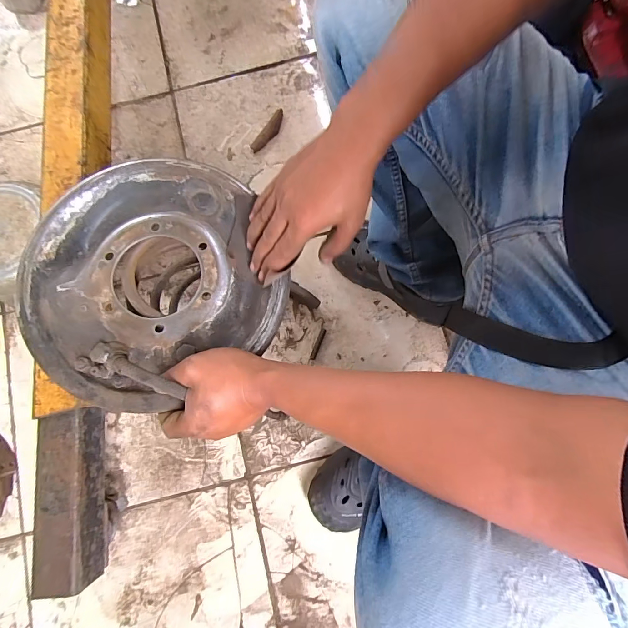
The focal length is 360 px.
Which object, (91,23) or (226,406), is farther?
(91,23)

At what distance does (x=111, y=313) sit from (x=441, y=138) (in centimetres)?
37.4

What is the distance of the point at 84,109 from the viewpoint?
585mm

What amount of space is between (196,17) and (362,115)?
782mm

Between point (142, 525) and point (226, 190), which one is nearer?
point (226, 190)

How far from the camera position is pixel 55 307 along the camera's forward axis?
0.371 m

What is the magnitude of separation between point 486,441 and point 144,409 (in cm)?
29.2

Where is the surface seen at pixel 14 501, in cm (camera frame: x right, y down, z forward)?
(-51.0, 32.1, 62.3)

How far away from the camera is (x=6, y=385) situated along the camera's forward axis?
0.667 m

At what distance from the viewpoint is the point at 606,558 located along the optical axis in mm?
164

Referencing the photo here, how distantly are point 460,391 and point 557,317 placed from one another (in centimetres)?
13.6

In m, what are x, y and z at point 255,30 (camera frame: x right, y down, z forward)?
(-0.127, -0.618, 0.799)

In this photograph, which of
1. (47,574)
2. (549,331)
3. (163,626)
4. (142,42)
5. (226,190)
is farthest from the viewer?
(142,42)

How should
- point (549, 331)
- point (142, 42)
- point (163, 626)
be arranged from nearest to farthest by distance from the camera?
point (549, 331) < point (163, 626) < point (142, 42)

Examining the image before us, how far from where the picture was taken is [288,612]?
0.591 m

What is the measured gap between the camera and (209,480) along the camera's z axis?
24.86 inches

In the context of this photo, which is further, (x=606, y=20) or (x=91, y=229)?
(x=606, y=20)

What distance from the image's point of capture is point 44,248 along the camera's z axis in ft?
1.248

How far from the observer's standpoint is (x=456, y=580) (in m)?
0.193

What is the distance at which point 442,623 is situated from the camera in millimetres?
181

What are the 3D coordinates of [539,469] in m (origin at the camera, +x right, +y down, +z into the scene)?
(0.116, 0.080, 0.185)

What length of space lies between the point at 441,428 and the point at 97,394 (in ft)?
1.011

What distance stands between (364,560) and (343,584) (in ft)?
1.509
